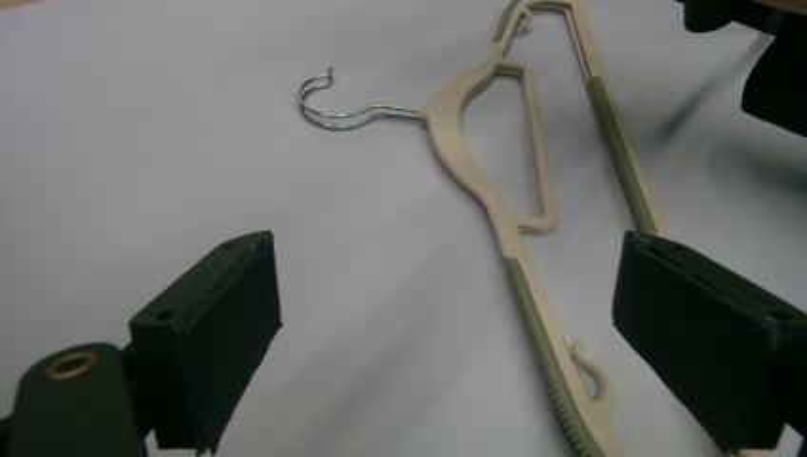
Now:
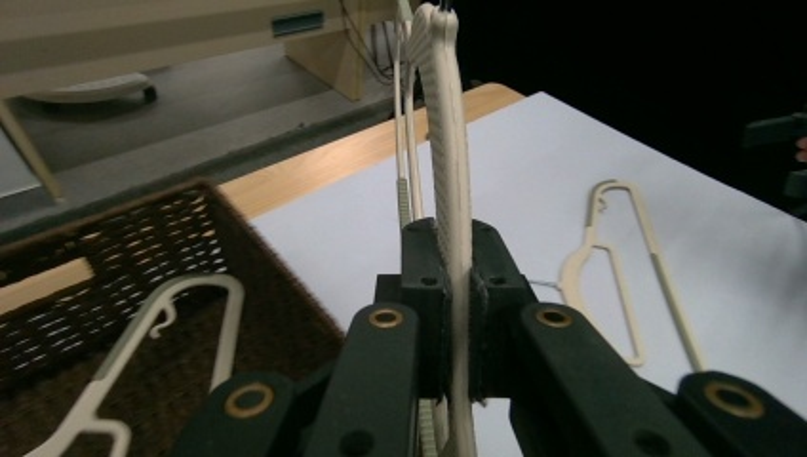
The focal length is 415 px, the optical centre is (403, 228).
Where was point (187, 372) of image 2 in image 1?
out of view
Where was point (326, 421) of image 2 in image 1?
on the gripper
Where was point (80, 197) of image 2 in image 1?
out of view
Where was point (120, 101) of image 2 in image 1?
out of view
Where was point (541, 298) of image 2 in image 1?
[391, 135]
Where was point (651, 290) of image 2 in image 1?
[582, 125]
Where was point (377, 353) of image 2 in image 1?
on the gripper
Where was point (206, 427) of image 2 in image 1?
on the gripper
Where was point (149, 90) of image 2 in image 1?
out of view
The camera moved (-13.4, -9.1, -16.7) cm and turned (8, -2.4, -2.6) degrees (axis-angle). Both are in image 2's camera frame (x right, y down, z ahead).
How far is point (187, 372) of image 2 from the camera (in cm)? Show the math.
In image 1: out of view, so can't triangulate
Estimated depth ~ 32.0 cm
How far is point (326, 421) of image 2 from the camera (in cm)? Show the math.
In image 1: it moves with the camera, so can't triangulate
Estimated depth ~ 5.1 cm
